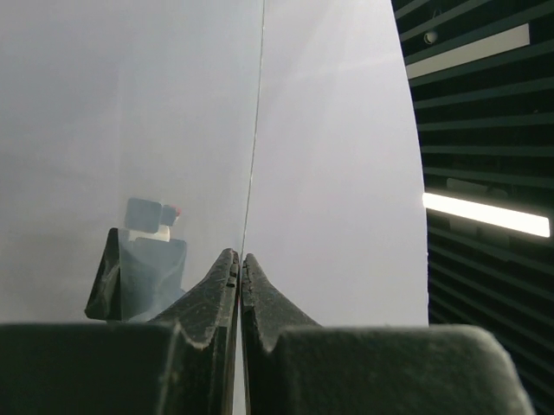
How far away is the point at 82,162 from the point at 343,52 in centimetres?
53.1

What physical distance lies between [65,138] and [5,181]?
13.5 cm

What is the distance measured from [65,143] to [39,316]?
1.132 ft

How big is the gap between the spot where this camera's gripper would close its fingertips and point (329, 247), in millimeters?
631

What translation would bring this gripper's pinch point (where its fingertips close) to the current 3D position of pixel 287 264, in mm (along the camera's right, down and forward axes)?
(35, 95, 605)

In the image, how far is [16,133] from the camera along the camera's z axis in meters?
0.63

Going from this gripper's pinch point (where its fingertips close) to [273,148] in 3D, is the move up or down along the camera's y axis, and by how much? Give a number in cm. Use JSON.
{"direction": "up", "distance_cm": 13.1}

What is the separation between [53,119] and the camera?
0.65 m

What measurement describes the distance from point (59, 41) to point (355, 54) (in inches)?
21.28

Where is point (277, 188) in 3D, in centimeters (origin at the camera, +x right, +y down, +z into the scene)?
(-0.1, -3.5, 72.7)

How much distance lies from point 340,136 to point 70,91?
0.51 metres

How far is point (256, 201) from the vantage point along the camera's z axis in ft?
2.37

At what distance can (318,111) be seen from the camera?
2.364 feet

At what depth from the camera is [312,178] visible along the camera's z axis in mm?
737

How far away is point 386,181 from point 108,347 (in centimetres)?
77.7

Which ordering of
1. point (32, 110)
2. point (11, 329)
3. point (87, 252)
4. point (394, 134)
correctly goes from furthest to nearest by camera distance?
1. point (394, 134)
2. point (87, 252)
3. point (32, 110)
4. point (11, 329)

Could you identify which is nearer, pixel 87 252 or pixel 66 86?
pixel 66 86

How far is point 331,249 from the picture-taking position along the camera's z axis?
767 mm

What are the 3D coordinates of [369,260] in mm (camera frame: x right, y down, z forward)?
(188, 110, 789)

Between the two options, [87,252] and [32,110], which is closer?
[32,110]

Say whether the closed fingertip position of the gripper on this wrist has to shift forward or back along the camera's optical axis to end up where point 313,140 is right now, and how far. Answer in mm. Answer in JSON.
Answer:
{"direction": "forward", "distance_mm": 578}

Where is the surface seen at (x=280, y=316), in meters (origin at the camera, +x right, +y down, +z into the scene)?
(0.000, 0.024, 0.083)

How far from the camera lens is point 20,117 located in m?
0.63

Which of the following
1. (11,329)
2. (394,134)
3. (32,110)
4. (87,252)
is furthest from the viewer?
(394,134)

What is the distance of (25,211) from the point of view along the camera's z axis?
2.158ft

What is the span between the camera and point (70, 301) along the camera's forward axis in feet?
2.32

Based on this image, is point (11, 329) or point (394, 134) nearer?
point (11, 329)
